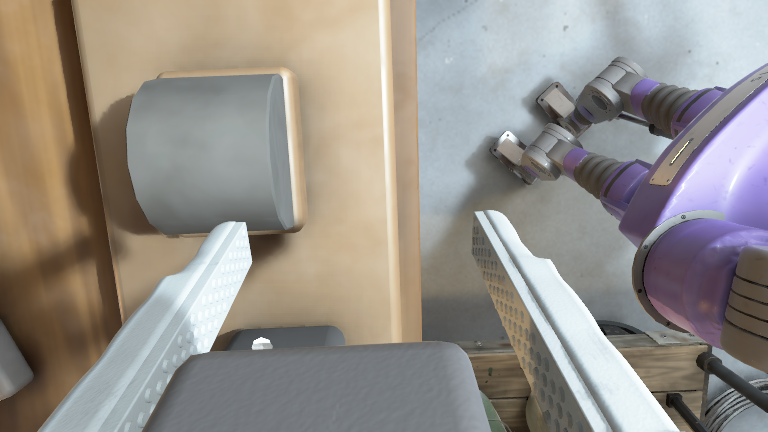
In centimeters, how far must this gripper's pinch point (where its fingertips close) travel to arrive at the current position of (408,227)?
20.4

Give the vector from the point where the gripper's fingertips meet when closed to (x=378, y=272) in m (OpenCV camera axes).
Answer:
(0.005, 0.032, 0.152)

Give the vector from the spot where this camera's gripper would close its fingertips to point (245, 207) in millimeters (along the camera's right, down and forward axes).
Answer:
(-63, -12, 69)

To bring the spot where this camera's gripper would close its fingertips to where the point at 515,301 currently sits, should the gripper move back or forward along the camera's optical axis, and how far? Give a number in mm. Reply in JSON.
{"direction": "back", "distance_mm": 51}

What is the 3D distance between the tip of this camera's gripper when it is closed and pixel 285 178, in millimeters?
108

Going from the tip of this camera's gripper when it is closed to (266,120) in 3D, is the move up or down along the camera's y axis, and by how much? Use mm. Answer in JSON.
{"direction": "up", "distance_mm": 54}

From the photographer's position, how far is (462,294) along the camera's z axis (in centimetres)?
153.4

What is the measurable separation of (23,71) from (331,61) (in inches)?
9.46

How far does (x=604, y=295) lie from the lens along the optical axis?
1544 mm

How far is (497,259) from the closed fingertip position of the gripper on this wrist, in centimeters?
5.4

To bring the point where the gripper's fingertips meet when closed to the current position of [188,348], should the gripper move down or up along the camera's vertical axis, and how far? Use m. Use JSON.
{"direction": "down", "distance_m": 0.024}

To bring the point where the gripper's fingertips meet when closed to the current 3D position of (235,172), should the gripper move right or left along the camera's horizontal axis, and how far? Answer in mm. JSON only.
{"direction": "left", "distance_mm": 65}

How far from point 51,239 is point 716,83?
171.8 cm

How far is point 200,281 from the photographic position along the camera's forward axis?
0.126 metres

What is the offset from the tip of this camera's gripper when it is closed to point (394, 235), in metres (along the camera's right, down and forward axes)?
(0.016, 0.006, 0.149)

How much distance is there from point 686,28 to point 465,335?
1.172 m

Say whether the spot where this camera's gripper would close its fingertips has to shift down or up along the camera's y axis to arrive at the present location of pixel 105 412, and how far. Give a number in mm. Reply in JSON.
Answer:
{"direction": "down", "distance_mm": 28}

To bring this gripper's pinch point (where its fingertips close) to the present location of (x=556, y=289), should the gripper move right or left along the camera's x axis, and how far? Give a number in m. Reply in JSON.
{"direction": "right", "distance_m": 0.052}

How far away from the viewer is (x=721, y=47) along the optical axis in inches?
55.06

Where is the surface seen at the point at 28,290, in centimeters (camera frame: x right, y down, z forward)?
(-28.9, 6.1, 37.5)
